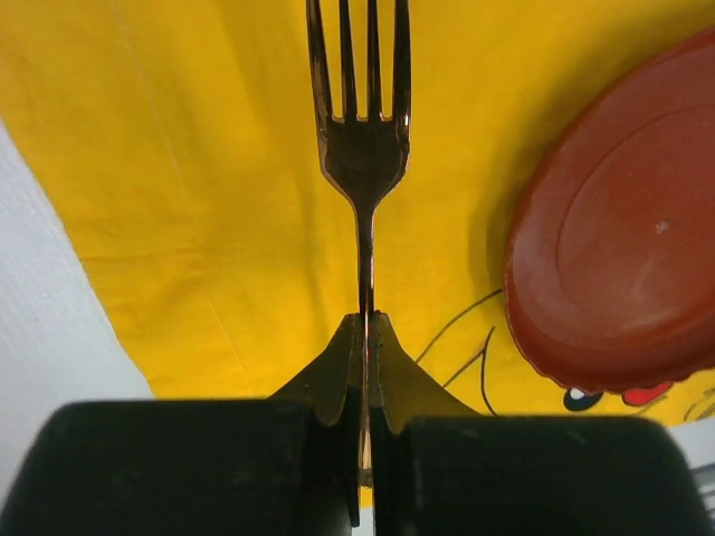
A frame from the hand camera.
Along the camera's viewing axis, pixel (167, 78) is 136 millimeters out.
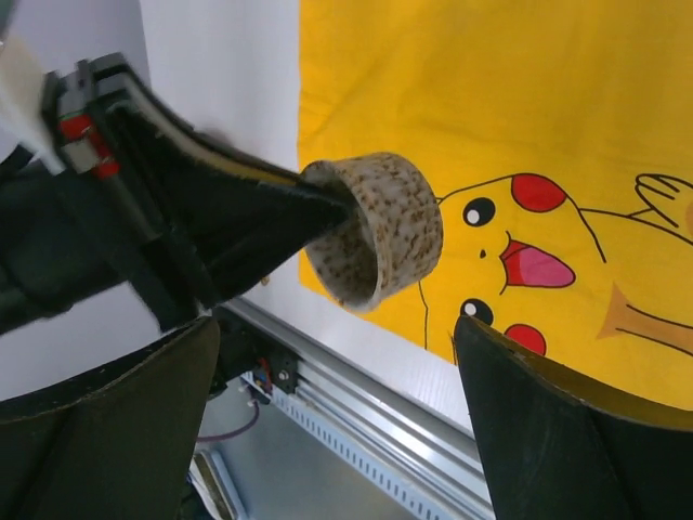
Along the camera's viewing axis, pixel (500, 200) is 312 millimeters out.
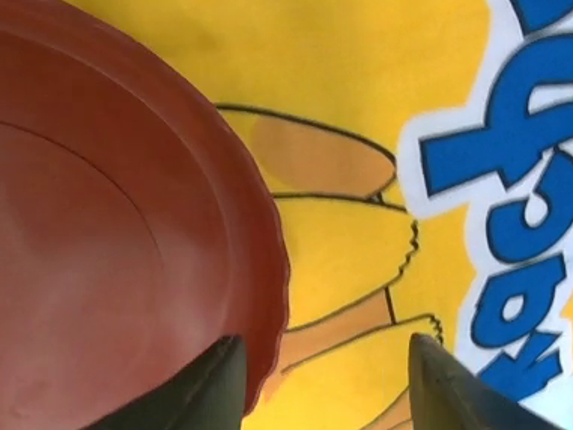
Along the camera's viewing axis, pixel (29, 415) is 185 millimeters out.
